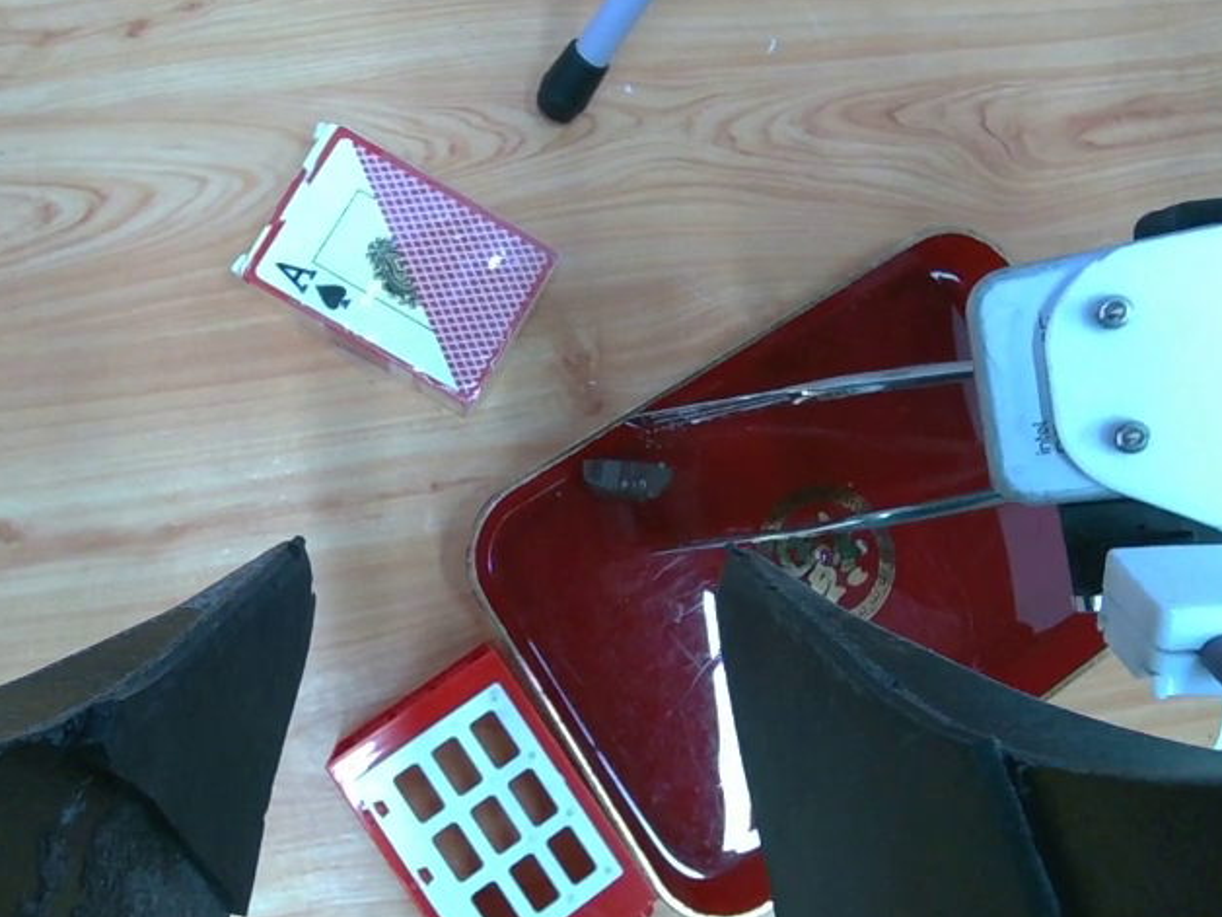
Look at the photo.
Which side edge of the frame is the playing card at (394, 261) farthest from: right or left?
right

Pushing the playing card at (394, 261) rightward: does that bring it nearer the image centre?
yes

